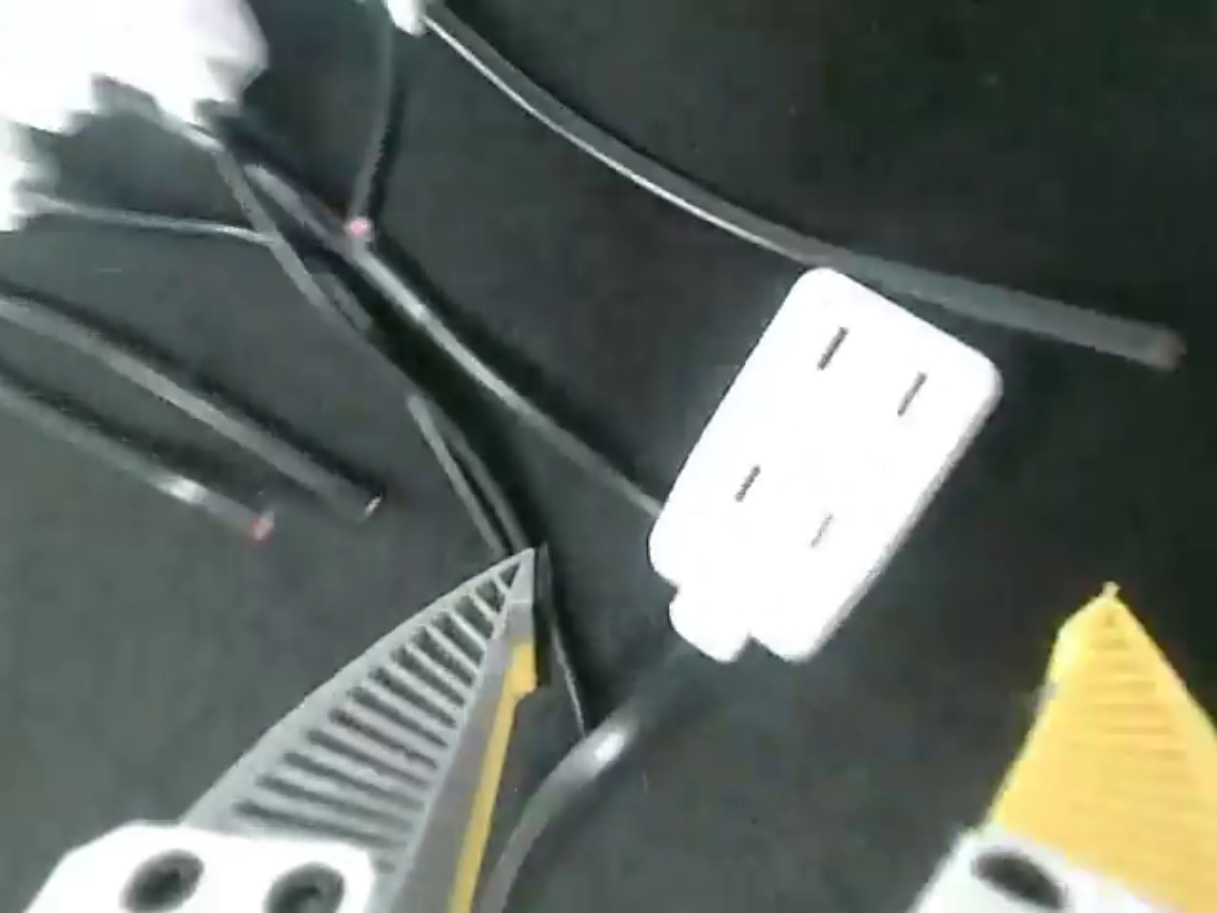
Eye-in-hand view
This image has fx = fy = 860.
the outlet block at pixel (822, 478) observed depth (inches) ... 5
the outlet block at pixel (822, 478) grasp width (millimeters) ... 34
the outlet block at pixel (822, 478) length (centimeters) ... 6
